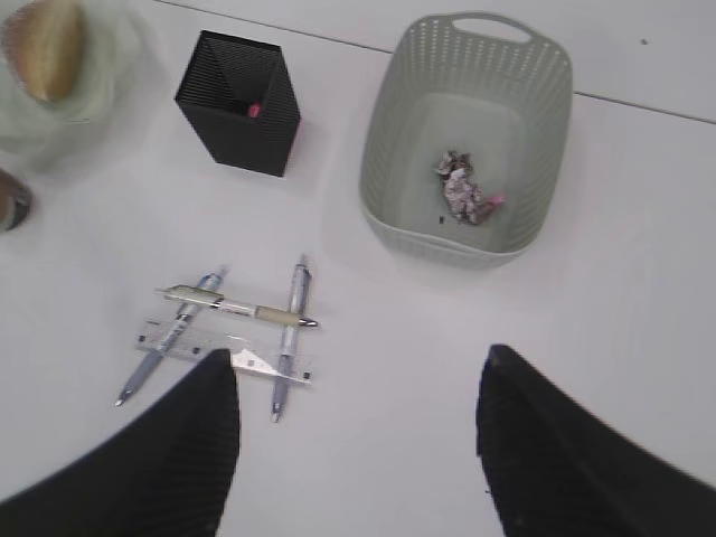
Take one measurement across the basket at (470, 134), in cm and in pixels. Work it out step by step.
True span: about 16.1 cm
Edge pixels: (371, 116), (562, 160)
Span in pixels = sqrt((562 - 371)^2 + (160 - 116)^2) = 196 px
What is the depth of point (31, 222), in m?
0.541
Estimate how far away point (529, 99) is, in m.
0.528
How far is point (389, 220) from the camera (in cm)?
52.4
